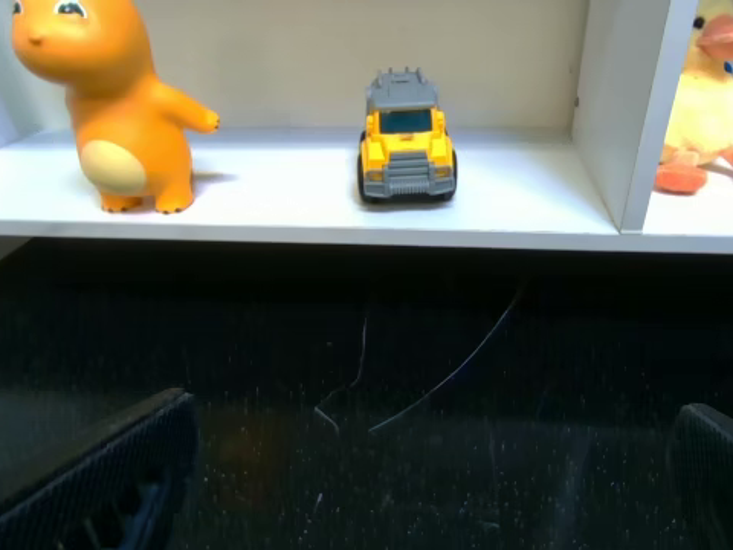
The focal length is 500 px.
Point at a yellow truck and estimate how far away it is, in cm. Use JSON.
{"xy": [408, 138], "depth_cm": 30.1}
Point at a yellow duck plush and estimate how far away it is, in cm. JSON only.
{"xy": [709, 100], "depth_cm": 32.3}
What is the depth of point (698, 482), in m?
0.09
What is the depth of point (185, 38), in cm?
44.0
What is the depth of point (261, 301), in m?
0.40
